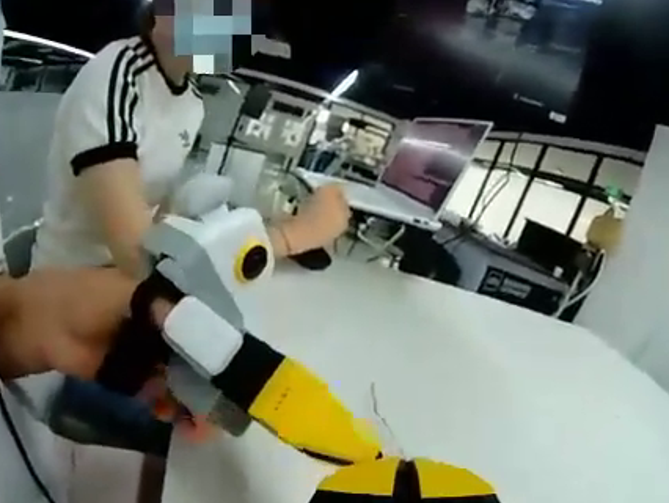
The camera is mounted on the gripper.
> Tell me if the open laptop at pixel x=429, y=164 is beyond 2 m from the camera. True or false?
false
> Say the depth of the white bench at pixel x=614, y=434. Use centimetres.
30.4 cm
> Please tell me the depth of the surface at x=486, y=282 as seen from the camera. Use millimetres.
2185 mm
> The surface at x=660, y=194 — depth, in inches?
66.3 in
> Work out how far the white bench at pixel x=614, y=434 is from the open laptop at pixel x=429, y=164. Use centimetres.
67.2 cm
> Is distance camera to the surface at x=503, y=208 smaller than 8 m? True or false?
true
